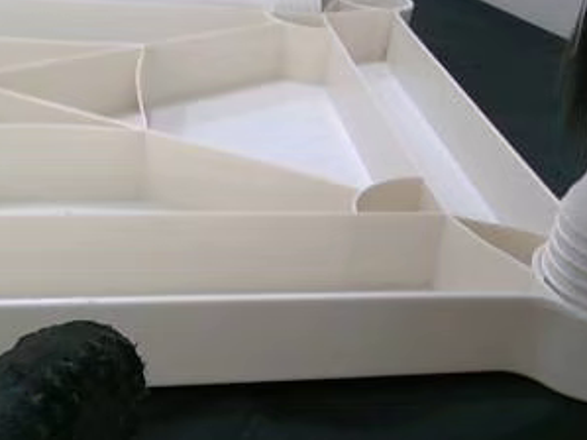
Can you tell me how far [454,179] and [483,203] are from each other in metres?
0.028

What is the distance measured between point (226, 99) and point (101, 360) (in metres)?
0.366

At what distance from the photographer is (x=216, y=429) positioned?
9.10 inches

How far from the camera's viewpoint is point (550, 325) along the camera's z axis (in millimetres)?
254

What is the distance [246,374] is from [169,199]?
0.108m

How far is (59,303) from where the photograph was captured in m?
0.209

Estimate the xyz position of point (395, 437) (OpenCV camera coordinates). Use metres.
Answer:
(0.031, 0.066, 0.239)

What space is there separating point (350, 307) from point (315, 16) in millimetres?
299

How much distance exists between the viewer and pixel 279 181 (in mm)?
312

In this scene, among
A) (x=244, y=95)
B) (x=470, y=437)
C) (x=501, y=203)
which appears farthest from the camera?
(x=244, y=95)

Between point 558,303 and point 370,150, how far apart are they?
14.7cm

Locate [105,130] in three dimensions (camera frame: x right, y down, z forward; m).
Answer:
(-0.076, -0.036, 0.332)

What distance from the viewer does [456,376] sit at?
10.33 inches

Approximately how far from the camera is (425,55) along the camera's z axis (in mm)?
451

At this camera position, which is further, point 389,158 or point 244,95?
point 244,95

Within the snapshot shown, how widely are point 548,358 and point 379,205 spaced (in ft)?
0.277

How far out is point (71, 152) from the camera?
0.330 m

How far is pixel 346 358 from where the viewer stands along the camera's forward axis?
0.801 ft

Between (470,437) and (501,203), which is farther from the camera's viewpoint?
(501,203)

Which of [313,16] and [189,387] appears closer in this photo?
[189,387]

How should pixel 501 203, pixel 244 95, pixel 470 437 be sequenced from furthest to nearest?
pixel 244 95 > pixel 501 203 > pixel 470 437

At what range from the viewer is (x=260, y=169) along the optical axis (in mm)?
313

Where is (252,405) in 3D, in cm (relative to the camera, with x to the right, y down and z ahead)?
(-1.2, 5.6, 24.0)
